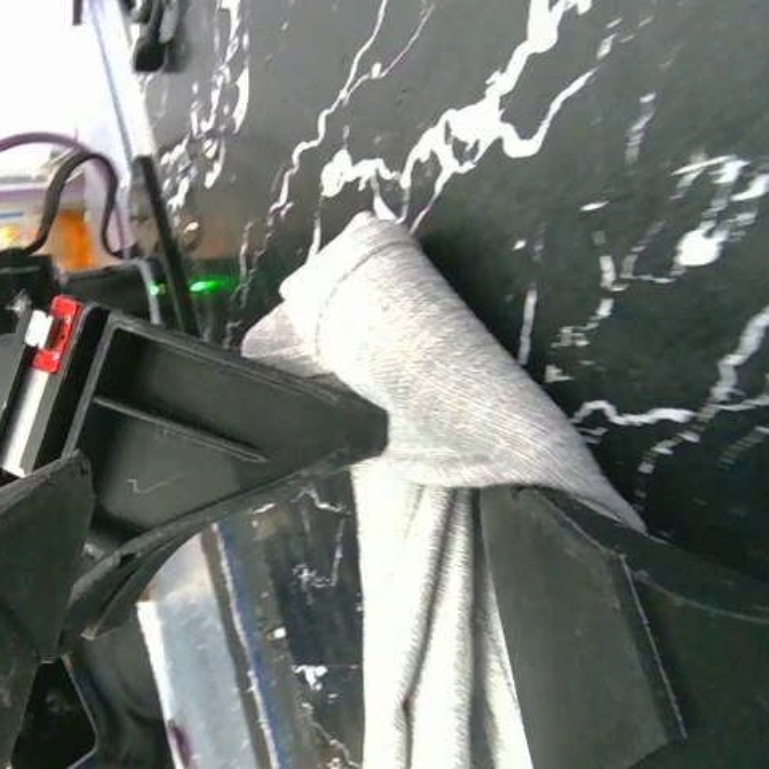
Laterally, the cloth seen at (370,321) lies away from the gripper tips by 21 mm right.
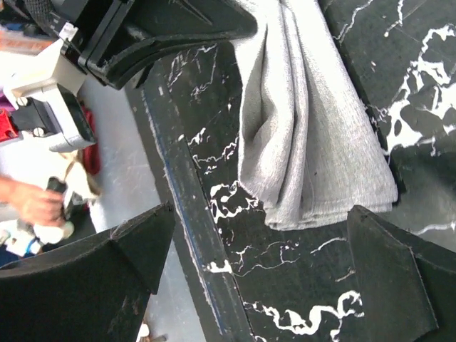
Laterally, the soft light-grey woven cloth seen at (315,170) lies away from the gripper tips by 37 mm right.
